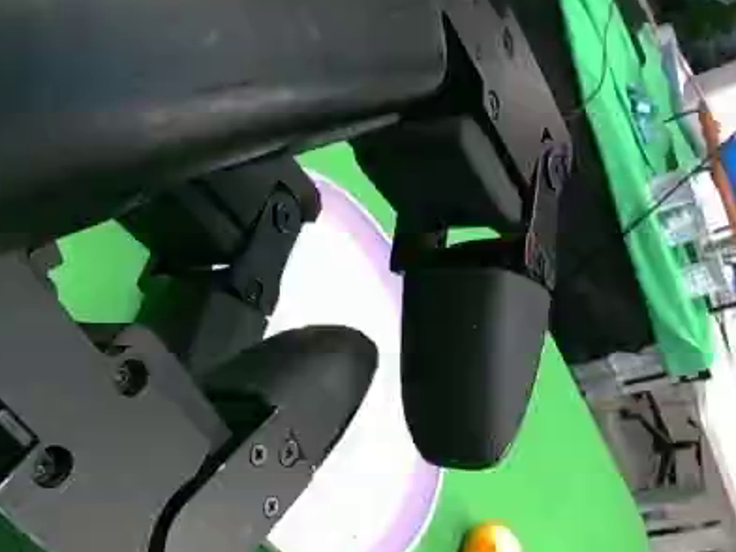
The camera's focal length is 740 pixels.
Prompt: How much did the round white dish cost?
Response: I can't tell what the dish cost from a photo.

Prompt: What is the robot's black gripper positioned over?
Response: The gripper is over a white plate with a purple rim on a green surface.

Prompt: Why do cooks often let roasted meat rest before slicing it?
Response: Resting helps the meat keep more of its juices when it is cut.

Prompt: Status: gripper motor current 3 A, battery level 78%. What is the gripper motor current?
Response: 3 A

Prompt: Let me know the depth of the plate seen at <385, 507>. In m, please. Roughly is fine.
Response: 0.38 m

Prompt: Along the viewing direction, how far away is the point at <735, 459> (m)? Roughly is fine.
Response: 1.17 m

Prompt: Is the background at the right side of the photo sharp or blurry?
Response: The background on the right looks somewhat blurry.

